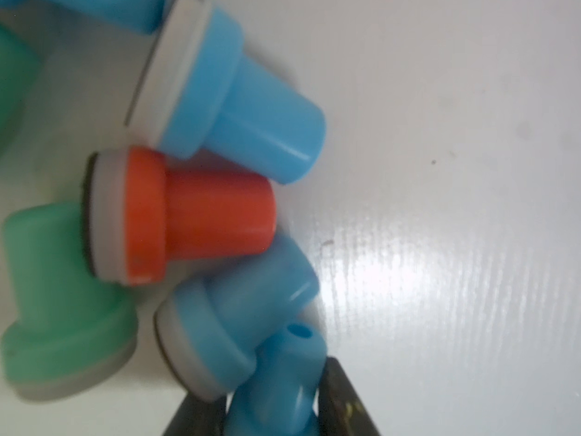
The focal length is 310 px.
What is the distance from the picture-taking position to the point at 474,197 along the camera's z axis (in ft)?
0.298

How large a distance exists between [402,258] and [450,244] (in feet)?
0.049

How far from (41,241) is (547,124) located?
4.87 inches

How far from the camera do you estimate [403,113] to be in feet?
0.256

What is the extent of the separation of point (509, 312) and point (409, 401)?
0.045 m

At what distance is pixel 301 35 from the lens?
0.221 ft

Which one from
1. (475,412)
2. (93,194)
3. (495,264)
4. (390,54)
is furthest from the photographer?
(475,412)

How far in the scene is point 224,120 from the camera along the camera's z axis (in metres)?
0.053

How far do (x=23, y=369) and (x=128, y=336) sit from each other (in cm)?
1.9

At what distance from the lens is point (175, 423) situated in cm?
7.0

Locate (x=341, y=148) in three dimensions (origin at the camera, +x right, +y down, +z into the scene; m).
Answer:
(0.013, -0.017, 0.079)

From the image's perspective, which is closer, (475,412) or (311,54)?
(311,54)

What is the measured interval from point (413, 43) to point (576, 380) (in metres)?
0.137

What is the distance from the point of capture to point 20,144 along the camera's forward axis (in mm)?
66

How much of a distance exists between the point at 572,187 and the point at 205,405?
0.378 feet

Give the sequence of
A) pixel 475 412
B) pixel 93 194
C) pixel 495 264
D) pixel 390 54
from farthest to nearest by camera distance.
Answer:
1. pixel 475 412
2. pixel 495 264
3. pixel 390 54
4. pixel 93 194

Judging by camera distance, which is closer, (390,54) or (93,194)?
(93,194)

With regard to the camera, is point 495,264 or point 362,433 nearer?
point 362,433

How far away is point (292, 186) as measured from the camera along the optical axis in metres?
0.081

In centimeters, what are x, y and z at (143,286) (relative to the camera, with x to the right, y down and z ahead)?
(-4.0, 1.7, 8.4)

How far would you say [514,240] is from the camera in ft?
0.324

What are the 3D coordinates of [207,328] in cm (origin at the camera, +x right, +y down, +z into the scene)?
(-1.8, 2.2, 6.7)

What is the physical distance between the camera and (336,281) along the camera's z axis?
9.5 cm
